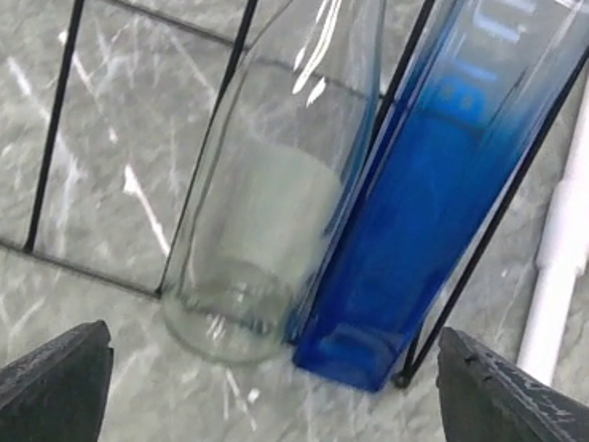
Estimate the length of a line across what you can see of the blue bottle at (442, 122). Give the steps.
Real size ≈ 6.8 cm
Endpoints: (394, 100), (521, 159)
Size in the image = √((521 − 394)² + (159 − 100)²) = 140 px
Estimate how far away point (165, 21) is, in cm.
50.2
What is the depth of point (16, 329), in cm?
42.8
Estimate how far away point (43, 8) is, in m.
0.488
